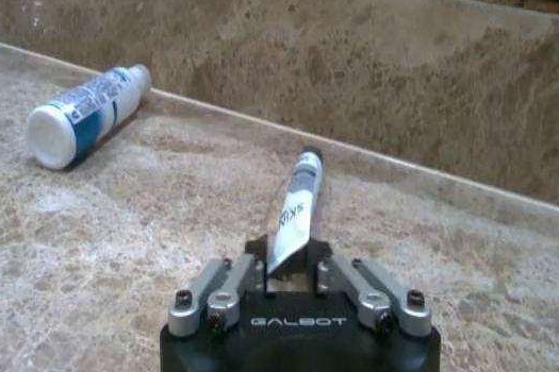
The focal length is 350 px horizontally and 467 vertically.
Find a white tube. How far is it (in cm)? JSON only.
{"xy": [66, 128], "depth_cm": 25.7}
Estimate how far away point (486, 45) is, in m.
0.29
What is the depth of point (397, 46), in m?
0.31
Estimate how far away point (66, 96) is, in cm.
27.3
